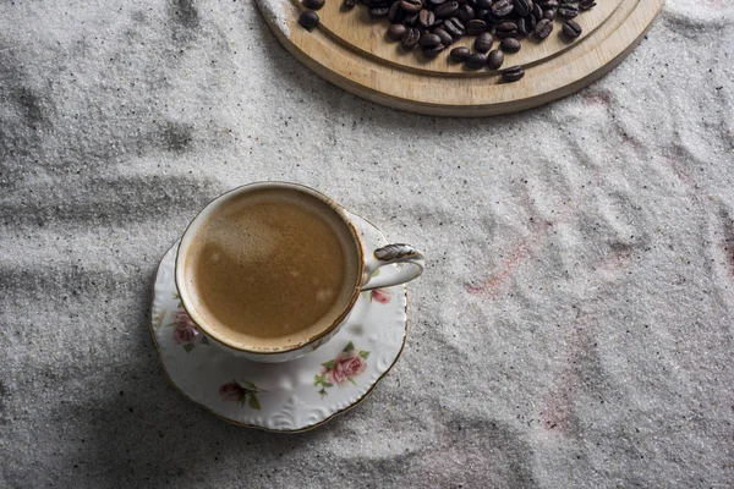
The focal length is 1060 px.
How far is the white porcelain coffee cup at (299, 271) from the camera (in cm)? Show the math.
Endpoints: (174, 267), (425, 267)
Physical size: about 11.8 cm
Size in the image = 425 - 174 = 251 px
Distance = focal length * physical size / size in the image = 1060 * 11.8 / 251 = 49.8 cm
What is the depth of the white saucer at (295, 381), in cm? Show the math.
Endpoints: (150, 304), (402, 351)
Physical size: about 13.0 cm
Size in the image = sqrt((402 - 150)^2 + (351 - 304)^2) = 256 px
Distance = focal length * physical size / size in the image = 1060 * 13.0 / 256 = 53.8 cm
